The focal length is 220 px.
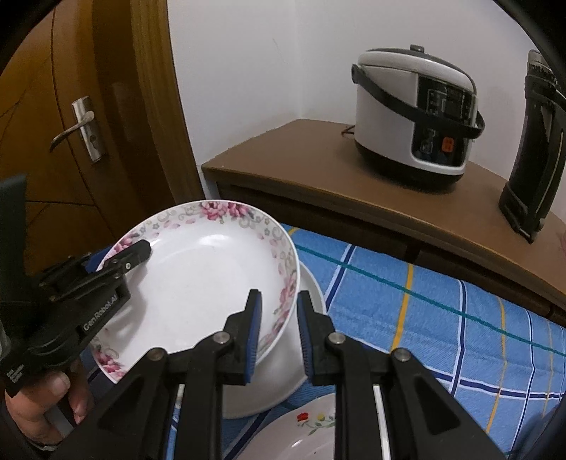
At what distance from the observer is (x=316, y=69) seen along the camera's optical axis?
473 millimetres

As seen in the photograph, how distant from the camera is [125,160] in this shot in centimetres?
37.5

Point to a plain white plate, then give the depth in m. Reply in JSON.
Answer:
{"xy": [279, 375], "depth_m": 0.157}

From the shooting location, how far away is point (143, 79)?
199 millimetres

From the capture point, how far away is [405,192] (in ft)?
0.870

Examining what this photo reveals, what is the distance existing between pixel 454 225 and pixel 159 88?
45.5 cm

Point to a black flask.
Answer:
[534,148]

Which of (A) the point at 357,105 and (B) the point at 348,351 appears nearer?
(B) the point at 348,351

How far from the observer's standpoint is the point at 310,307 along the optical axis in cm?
10.1

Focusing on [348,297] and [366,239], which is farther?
[366,239]

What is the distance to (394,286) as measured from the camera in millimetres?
210

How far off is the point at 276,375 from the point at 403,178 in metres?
0.310

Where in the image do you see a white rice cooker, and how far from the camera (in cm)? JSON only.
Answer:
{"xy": [413, 116], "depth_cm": 19.6}

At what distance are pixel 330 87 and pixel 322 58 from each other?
95mm

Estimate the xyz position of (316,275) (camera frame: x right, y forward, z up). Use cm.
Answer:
(4.3, 23.2, -3.7)

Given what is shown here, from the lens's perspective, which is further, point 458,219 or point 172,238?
point 458,219

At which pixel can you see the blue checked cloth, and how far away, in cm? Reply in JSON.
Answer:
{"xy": [425, 318], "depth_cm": 17.6}

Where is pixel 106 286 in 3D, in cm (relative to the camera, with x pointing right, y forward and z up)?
(-10.3, 10.0, -2.7)

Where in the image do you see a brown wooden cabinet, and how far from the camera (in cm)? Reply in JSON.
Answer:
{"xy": [318, 170], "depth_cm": 32.0}

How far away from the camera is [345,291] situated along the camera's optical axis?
21.4cm

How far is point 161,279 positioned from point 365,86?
1.124 ft

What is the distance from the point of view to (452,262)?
0.220 metres
